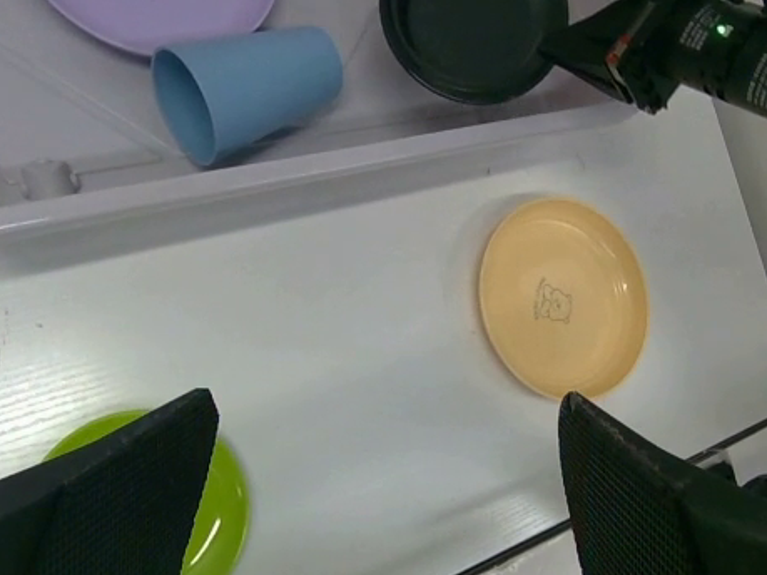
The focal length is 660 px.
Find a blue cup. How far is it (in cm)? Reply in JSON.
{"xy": [229, 91], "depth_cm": 46.0}
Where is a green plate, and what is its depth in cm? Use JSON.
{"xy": [221, 522], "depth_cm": 48.7}
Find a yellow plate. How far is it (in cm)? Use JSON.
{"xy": [563, 291], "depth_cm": 65.4}
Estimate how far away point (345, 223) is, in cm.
56.9
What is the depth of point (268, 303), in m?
0.531
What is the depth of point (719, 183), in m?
0.780
